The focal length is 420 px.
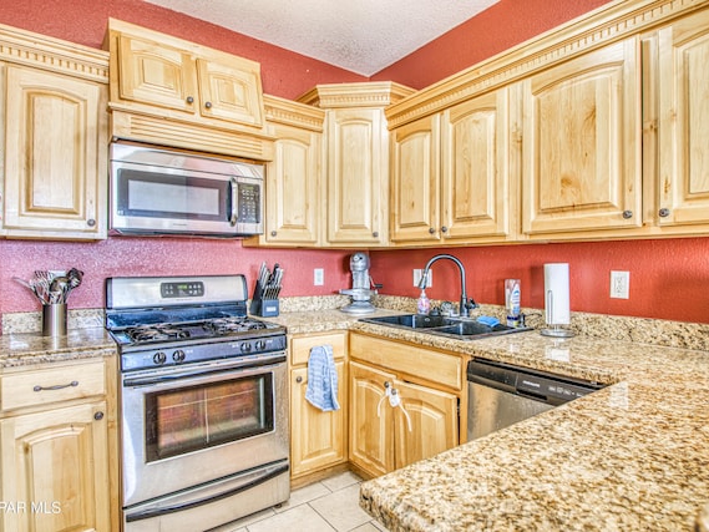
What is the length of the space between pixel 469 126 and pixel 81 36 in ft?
6.81

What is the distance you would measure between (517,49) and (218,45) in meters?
1.83

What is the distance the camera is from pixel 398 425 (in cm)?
206

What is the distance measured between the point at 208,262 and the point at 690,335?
2419 mm

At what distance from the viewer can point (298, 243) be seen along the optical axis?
8.59 feet

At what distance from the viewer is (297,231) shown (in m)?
2.61

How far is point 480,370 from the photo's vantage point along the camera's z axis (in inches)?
64.4

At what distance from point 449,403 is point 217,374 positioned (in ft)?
3.43

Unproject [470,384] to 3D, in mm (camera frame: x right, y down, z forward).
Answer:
(468, 477, 1682)

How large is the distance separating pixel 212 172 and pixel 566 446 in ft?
6.93

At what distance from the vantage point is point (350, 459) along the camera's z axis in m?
2.39

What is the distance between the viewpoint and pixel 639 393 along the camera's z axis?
102 cm

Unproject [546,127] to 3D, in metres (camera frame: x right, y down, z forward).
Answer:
(0.82, -0.59, 1.76)

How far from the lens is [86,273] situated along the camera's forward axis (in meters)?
2.23

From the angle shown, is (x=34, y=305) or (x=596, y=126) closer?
(x=596, y=126)

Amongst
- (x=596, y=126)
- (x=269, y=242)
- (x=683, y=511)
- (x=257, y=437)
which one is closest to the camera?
(x=683, y=511)

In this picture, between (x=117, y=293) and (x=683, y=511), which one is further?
(x=117, y=293)

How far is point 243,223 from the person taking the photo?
2395 millimetres

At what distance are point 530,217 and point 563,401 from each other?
0.81m

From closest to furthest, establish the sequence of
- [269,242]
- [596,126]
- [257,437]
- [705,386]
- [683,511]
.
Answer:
[683,511], [705,386], [596,126], [257,437], [269,242]

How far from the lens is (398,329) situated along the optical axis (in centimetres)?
206

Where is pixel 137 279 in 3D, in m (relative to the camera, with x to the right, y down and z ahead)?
(-1.16, 0.07, 2.32)

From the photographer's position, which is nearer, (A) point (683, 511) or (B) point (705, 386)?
(A) point (683, 511)
